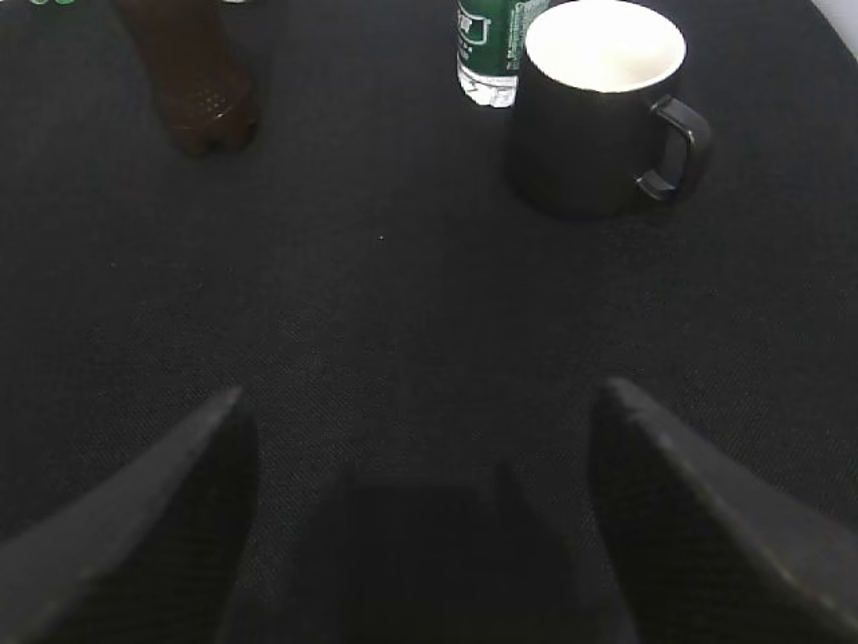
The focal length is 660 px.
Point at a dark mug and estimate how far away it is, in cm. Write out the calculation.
Location: (597, 110)
Edge pixels: (517, 95), (709, 130)
Apparent span = sqrt((709 - 517)^2 + (130 - 95)^2) = 195 px
True span: about 9.1 cm
Depth = focal length * true span / apparent span = 660 * 9.1 / 195 = 30.8 cm
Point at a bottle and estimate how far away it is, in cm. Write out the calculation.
Location: (201, 87)
Edge pixels: (152, 84), (231, 51)
Apparent span = sqrt((231 - 152)^2 + (84 - 51)^2) = 86 px
True span: about 4.6 cm
Depth = focal length * true span / apparent span = 660 * 4.6 / 86 = 35.3 cm
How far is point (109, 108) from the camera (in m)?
0.436
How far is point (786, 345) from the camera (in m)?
0.299
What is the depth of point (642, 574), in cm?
10.0
